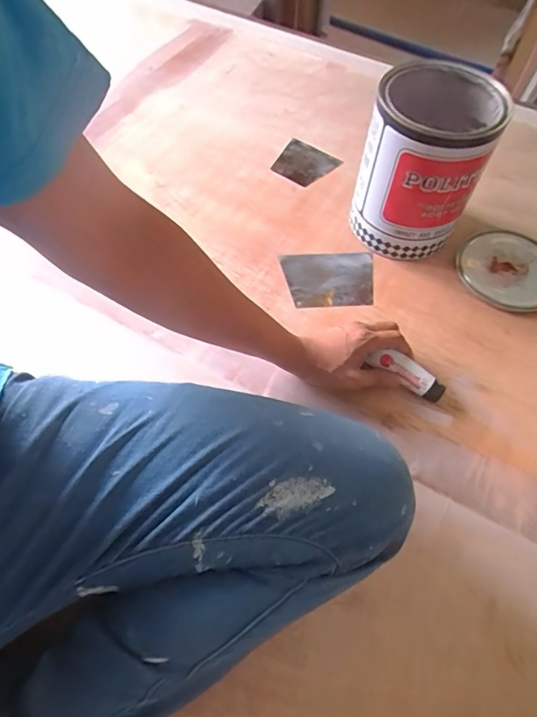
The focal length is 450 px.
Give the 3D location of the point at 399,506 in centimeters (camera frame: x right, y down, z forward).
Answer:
(10.3, 11.6, 35.5)

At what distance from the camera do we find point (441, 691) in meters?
0.42

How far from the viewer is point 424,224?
0.62m

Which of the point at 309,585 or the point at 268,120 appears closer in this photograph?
the point at 309,585

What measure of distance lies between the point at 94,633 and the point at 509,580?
40.1 centimetres

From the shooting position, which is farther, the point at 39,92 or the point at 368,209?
the point at 368,209

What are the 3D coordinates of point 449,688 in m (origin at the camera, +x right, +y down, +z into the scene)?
(0.169, 0.306, 0.419)

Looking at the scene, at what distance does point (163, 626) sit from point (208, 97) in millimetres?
869

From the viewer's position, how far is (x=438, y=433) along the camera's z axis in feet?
1.81

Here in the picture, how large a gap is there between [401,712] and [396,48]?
70.36 inches

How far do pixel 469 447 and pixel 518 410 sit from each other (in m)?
0.08

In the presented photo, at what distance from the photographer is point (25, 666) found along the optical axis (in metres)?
0.38

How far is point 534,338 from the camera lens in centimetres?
61.9

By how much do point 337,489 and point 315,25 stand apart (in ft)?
5.25

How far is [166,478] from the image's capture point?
1.139 feet

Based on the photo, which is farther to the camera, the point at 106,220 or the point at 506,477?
the point at 506,477

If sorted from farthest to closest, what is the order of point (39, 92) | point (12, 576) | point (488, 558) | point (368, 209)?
point (368, 209) > point (488, 558) > point (12, 576) > point (39, 92)

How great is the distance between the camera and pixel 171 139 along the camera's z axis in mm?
799

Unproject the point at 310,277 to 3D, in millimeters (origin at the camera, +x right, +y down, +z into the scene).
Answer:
(61, -119, 664)

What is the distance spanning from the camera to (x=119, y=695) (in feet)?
1.14

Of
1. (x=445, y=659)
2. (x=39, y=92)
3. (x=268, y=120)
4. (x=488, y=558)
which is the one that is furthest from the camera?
(x=268, y=120)

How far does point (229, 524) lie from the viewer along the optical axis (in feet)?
1.09

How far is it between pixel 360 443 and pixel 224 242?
428 mm
